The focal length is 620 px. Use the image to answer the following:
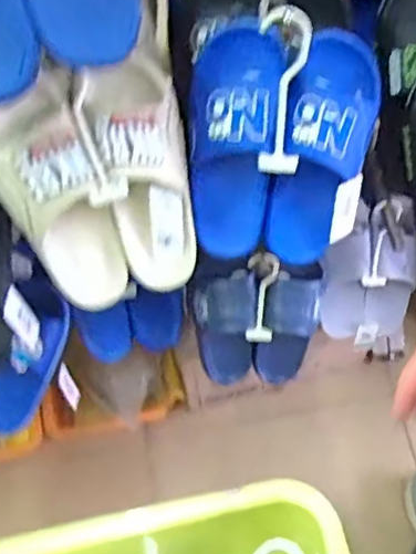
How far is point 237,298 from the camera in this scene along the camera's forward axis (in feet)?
3.26

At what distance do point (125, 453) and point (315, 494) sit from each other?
97.1 centimetres

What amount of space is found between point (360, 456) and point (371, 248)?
58.0 cm

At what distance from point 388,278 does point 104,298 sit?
0.50 meters

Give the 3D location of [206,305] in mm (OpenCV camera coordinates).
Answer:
(-1, 48, 988)

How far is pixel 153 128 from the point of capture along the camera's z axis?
2.310 feet

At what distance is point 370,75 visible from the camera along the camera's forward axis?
0.71 meters

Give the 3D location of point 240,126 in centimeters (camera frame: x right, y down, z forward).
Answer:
(3.8, -16.2, 70.1)

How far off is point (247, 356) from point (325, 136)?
451mm

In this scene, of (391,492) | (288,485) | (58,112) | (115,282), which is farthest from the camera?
(391,492)

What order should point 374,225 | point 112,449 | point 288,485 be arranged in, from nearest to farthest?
point 288,485, point 374,225, point 112,449

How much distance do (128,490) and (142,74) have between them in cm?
112.4

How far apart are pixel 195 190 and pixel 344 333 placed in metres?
0.47

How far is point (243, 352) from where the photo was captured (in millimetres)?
1041

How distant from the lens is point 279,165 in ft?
2.28

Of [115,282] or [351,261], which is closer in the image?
[115,282]

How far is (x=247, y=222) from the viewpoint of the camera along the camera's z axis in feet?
2.60

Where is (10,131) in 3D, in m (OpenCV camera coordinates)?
(-0.195, -0.143, 0.670)

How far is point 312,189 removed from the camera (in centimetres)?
72.3

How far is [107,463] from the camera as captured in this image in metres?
1.51

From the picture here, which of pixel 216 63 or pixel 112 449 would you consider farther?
pixel 112 449

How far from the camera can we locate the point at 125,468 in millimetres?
1516

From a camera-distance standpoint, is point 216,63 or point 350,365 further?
point 350,365
